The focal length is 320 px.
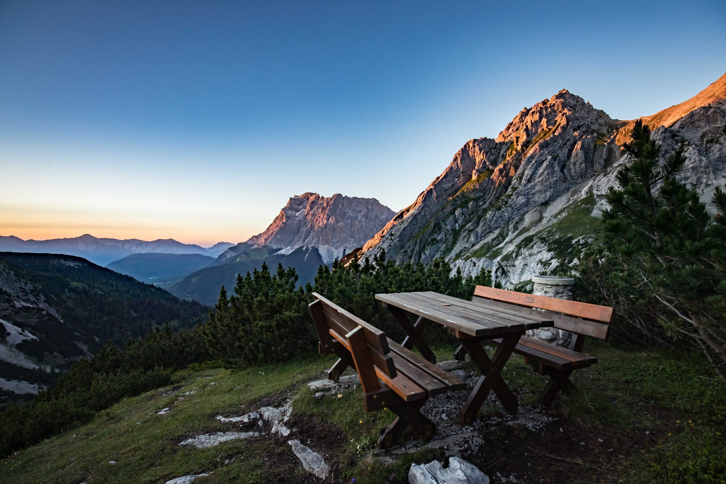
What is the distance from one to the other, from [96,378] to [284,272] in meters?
7.91

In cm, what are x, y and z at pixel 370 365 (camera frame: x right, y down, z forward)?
(8, 123, 320)

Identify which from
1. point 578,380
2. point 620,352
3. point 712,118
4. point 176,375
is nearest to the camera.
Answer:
point 578,380

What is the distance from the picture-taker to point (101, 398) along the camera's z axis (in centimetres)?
821

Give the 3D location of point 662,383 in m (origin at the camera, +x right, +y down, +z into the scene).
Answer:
(4.65, 2.20, 5.00)

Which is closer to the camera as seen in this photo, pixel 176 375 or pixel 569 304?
pixel 569 304

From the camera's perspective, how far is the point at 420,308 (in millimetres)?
4504

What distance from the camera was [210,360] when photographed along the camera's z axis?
12.0 metres

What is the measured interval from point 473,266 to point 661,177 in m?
69.2

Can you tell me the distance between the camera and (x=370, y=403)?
309 centimetres

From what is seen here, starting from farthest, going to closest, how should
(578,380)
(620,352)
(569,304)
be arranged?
(620,352), (578,380), (569,304)

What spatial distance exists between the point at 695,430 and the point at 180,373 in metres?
12.2

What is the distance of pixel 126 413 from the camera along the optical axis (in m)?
6.83

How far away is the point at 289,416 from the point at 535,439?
3086 millimetres

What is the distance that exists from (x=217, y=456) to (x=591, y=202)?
77.3 metres

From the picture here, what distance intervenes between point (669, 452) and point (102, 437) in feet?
26.1

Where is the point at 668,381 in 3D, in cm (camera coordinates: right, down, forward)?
(476, 218, 502)

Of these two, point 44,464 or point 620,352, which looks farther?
point 620,352

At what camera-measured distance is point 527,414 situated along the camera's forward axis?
397 centimetres

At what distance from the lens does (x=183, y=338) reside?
1388 cm

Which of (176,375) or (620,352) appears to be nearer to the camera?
(620,352)

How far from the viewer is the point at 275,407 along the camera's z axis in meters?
5.13

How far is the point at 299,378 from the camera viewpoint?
21.1ft
